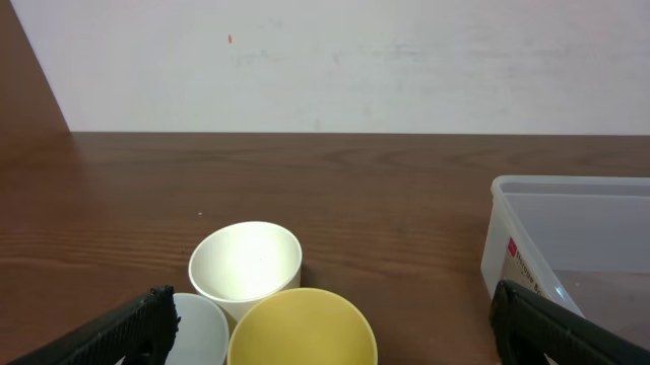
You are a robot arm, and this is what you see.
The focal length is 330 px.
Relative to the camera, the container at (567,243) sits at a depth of 0.31 m.
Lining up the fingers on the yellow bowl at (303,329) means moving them 0.01 m to the left and 0.10 m down.
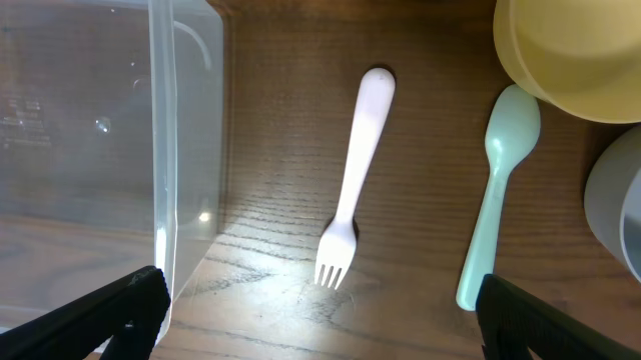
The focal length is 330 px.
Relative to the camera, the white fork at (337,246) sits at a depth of 0.23 m.
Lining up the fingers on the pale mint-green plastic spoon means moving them 0.12 m to the right and 0.02 m up.
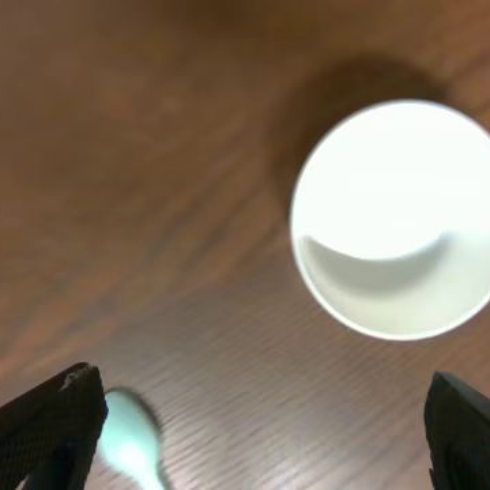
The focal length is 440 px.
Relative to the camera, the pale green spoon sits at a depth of 0.27 m.
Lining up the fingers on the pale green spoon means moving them 0.08 m to the left and 0.14 m down.
